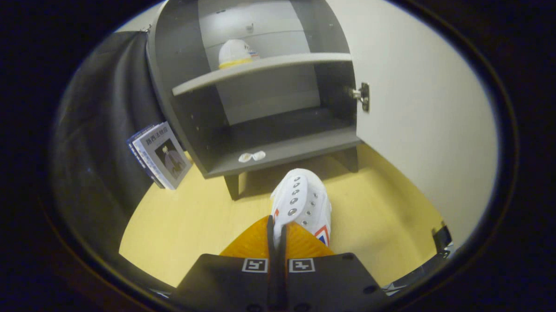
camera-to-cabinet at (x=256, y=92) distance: 19.2 inches
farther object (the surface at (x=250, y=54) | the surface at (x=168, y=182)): the surface at (x=168, y=182)
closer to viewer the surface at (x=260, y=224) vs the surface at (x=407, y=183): the surface at (x=260, y=224)
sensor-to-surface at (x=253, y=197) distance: 14.3 inches
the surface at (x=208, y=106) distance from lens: 14.3 inches
